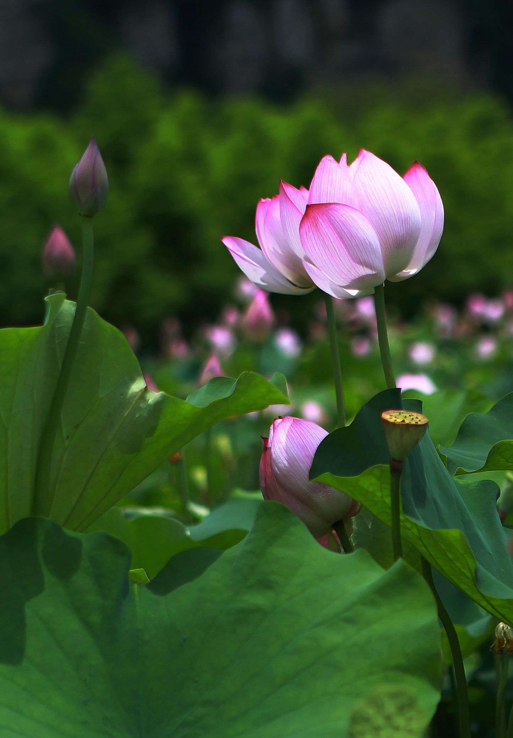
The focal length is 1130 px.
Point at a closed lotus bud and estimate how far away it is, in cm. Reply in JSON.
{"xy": [295, 476], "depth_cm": 109.8}
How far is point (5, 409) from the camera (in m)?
1.130
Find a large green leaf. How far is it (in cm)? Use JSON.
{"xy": [174, 533], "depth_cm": 131.2}
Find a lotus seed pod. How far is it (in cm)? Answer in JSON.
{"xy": [403, 432], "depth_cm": 95.9}
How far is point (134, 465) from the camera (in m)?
1.201
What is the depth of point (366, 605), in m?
0.969
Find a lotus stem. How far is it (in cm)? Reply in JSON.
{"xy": [63, 379], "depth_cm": 107.5}
